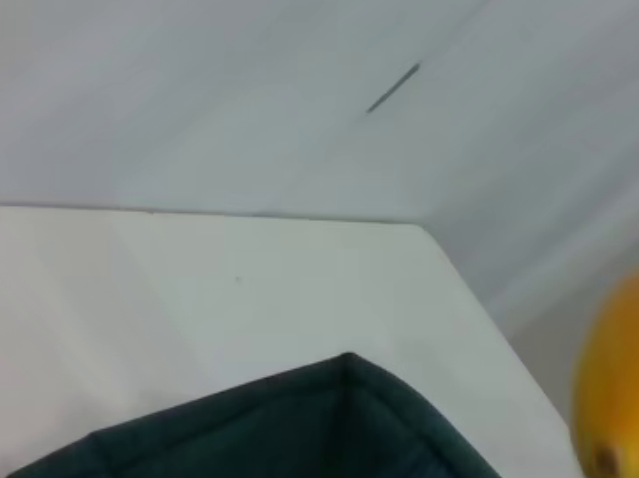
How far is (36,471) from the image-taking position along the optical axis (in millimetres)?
383

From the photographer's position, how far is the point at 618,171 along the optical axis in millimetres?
1081

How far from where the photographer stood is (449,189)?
842 mm

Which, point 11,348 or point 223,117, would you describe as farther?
point 223,117

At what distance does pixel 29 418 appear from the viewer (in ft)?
1.390

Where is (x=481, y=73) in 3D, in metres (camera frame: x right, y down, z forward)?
(0.101, -0.104, 0.676)

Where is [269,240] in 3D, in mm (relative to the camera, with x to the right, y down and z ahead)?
(-32, 1, 680)

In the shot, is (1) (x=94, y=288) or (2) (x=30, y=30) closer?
(2) (x=30, y=30)

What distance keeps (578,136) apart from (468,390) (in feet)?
0.877

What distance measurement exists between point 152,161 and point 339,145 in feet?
0.481

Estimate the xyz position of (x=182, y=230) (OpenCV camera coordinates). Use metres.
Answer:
(-0.077, -0.005, 0.609)

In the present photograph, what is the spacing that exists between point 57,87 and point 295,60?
13.2cm

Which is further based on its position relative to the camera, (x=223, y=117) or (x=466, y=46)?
(x=466, y=46)

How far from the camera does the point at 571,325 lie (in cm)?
151.1

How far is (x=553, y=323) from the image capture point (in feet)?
4.996

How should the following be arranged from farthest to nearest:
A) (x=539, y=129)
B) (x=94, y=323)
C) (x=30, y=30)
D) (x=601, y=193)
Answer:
(x=601, y=193) → (x=539, y=129) → (x=94, y=323) → (x=30, y=30)

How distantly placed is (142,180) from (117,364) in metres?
0.112

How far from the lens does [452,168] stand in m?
0.801

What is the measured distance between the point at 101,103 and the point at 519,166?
0.492 metres

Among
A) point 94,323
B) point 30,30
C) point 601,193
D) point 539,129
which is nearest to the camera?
point 30,30

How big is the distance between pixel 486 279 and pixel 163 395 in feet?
2.390

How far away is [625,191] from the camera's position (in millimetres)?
1173

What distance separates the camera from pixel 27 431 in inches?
16.50
